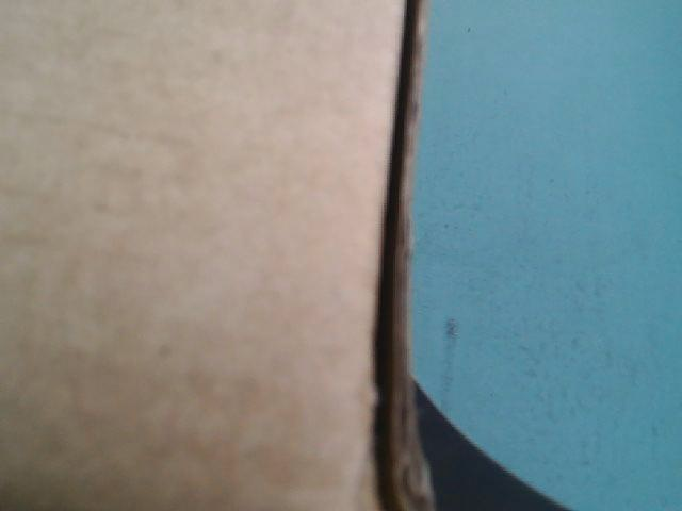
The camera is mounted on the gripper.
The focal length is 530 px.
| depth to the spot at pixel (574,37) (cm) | 39 |
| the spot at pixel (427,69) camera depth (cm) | 35 |
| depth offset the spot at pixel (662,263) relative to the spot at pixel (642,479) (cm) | 6 |
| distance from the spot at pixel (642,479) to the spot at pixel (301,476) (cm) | 27 |
